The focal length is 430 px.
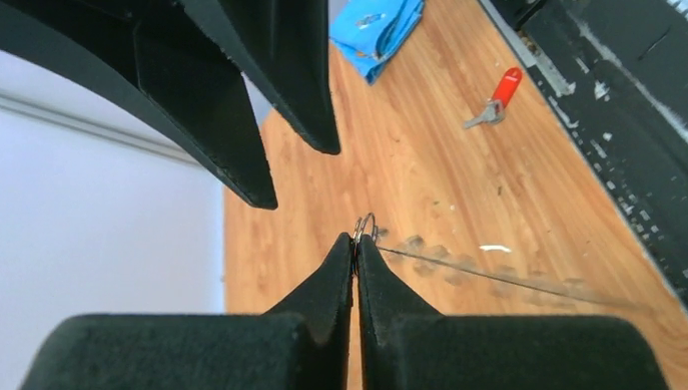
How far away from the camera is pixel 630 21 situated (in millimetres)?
355

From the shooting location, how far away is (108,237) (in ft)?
2.782

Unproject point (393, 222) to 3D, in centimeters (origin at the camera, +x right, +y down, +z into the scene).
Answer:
(6.1, 3.3, 53.6)

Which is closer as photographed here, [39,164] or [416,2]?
[416,2]

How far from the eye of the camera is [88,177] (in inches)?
35.18

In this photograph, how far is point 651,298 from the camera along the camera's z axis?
0.978 feet

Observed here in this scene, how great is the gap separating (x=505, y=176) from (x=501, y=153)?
0.086 ft

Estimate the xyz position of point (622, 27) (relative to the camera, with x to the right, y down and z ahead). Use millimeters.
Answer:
(240, -144, 359)

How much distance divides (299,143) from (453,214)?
0.399m

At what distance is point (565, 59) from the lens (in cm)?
40.0

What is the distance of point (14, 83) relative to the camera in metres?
0.856

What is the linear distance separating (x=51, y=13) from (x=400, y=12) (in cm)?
54.1

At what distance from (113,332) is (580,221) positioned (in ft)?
1.256

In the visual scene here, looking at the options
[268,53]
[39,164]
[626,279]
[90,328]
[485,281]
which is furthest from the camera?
[39,164]

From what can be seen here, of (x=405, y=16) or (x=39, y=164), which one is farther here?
(x=39, y=164)

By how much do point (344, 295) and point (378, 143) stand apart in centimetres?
52.0

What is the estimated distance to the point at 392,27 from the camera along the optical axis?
0.622 m

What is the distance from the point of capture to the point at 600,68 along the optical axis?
0.368 metres

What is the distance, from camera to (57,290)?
74.5 centimetres

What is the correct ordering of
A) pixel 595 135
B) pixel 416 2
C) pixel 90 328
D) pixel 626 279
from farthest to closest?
1. pixel 416 2
2. pixel 595 135
3. pixel 626 279
4. pixel 90 328

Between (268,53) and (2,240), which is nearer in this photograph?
(268,53)

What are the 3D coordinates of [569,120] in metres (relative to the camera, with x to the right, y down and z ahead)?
(0.204, -0.067, 0.382)
